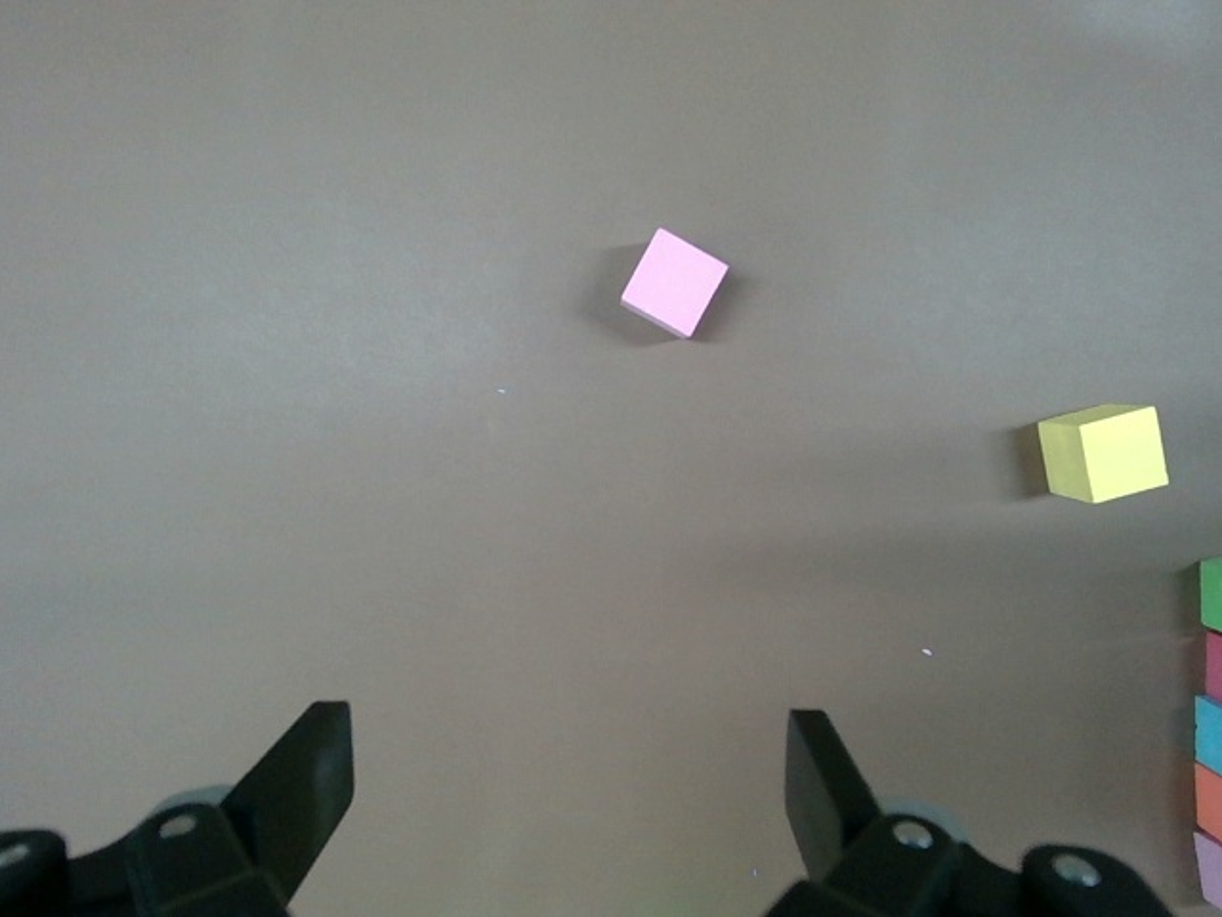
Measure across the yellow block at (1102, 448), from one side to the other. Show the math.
Real size ≈ 7.5 cm
Edges: (1094, 407), (1112, 497)
Size in pixels = √((1112 - 1094)² + (497 - 407)²) = 92 px
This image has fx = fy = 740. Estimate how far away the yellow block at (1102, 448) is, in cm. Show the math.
Distance from the camera = focal length × real size / size in pixels = 740 × 7.5 / 92 = 60.3 cm
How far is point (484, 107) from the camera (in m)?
0.599
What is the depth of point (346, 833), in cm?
67.5
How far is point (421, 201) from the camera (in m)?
0.608
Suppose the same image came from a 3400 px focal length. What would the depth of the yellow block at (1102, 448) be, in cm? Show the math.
Distance from the camera = focal length × real size / size in pixels = 3400 × 7.5 / 92 = 277.2 cm
